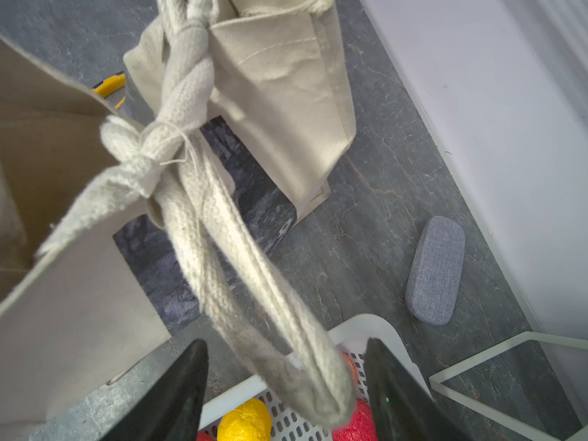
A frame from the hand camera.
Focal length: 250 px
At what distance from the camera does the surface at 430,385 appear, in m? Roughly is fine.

0.36 m

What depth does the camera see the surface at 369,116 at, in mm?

460 mm

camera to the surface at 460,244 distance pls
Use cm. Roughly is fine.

39 cm

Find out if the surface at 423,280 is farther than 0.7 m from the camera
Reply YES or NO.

NO

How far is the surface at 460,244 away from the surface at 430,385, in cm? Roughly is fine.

19 cm

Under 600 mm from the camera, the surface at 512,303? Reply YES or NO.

YES

